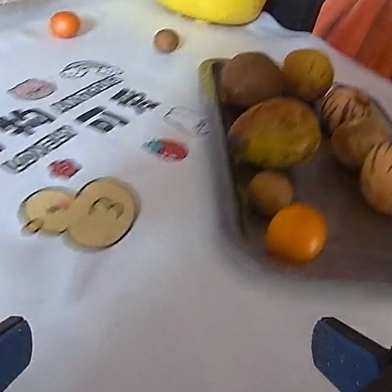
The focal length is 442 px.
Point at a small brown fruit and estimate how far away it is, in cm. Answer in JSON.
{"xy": [270, 192], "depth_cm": 26.8}
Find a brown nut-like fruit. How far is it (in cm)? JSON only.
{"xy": [166, 39], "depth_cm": 44.9}
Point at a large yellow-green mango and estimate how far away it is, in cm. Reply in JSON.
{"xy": [278, 133], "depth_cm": 28.7}
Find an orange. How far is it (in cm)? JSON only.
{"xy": [296, 234], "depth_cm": 23.5}
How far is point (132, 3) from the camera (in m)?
0.579
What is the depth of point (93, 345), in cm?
18.3
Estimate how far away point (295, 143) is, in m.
0.290
